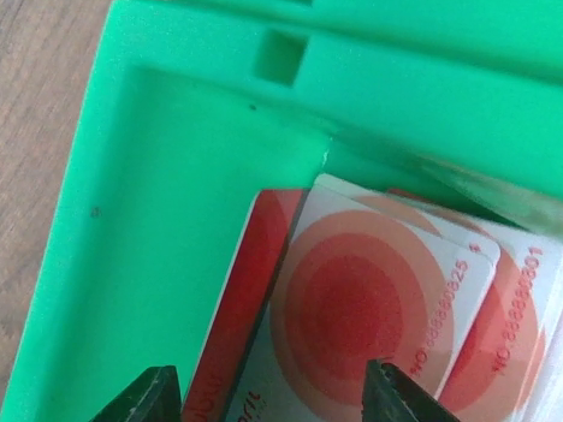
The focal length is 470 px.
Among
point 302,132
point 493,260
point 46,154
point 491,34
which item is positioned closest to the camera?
point 491,34

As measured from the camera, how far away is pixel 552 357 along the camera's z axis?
0.084 metres

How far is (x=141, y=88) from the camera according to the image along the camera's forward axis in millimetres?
70

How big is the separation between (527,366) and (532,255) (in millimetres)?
20

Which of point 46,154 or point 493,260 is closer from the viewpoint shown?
point 493,260

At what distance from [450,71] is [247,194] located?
6.0cm

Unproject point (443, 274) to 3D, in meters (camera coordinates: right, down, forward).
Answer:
(0.032, 0.013, 0.094)

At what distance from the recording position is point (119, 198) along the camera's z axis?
2.92 inches

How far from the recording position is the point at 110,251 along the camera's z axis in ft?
0.251

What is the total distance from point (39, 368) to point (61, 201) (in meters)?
0.028

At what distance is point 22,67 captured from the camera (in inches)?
8.54

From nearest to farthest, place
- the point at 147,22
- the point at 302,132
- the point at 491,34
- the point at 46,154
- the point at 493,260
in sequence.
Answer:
the point at 491,34
the point at 147,22
the point at 493,260
the point at 302,132
the point at 46,154

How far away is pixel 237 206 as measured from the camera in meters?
0.101

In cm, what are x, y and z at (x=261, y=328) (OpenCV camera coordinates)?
(-0.5, 3.1, 12.4)

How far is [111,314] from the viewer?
8.2 centimetres

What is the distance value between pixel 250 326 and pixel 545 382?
0.066 metres

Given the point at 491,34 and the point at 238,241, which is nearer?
the point at 491,34

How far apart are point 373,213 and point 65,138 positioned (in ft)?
0.495

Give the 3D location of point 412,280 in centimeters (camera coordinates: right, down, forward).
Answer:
(2.7, 1.4, 9.8)

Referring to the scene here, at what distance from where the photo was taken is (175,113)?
77mm

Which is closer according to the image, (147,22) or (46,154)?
(147,22)

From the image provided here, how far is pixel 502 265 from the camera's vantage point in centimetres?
8.8

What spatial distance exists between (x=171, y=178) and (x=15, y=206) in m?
0.170
